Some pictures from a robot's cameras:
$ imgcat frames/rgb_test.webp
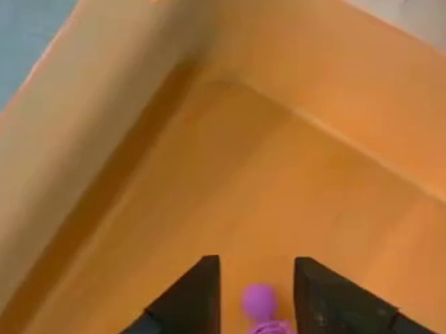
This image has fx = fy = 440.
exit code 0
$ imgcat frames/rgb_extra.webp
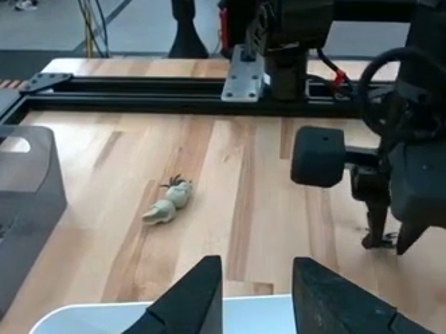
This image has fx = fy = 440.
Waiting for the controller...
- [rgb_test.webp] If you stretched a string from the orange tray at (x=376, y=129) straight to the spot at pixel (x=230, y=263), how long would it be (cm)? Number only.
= 6.8
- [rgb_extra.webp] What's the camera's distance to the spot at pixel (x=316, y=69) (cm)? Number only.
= 67.9
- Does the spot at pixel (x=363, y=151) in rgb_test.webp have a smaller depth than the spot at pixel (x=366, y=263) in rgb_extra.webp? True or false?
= True
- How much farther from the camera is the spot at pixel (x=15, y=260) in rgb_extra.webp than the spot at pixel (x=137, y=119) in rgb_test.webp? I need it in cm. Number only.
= 19.5
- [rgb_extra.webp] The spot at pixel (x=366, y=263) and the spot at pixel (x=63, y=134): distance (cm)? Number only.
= 40.6
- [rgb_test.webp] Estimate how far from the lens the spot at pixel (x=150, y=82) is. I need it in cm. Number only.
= 15.8
